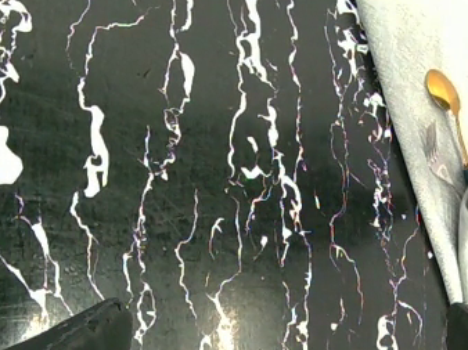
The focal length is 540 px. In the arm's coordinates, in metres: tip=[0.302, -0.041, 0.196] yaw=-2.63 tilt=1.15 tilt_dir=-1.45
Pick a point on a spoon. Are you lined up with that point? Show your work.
Spoon: at (439, 85)
Where the gripper would land if it went straight down: (73, 311)
Gap right in the image ≈ 0.322 m
Gap up in the image ≈ 0.220 m
Image right, in the arm's axes = (cos(yaw), sin(yaw)) = (cos(-2.63), sin(-2.63)) = (-0.872, -0.490)
Image up, in the arm's axes = (-sin(yaw), cos(yaw)) = (0.490, -0.872)
Move = gap right * image right + gap up * image up = 0.322 * (-0.872, -0.490) + 0.220 * (0.490, -0.872) = (-0.173, -0.350) m
Goal = tip + move = (0.302, -0.041) + (-0.173, -0.350) = (0.129, -0.391) m
Distance to move = sqrt((-0.173)^2 + (-0.350)^2) = 0.390 m
Lined up (within 0.02 m)? 0.390 >= 0.02, so no
